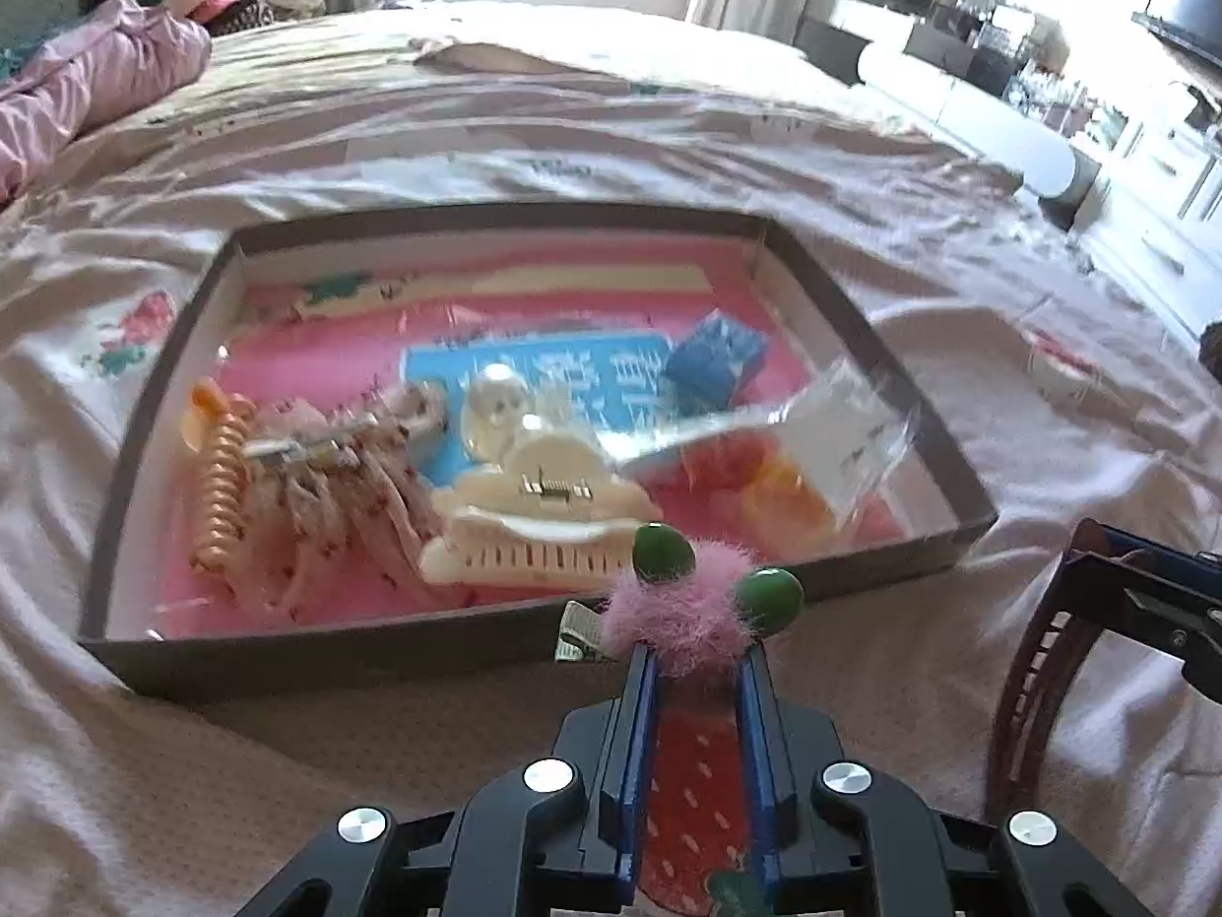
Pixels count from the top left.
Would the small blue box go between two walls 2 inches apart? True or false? true
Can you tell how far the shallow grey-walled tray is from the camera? 5.8 inches
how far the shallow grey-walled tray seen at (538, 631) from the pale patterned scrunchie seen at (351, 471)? 3.0 inches
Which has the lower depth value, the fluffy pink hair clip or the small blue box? the fluffy pink hair clip
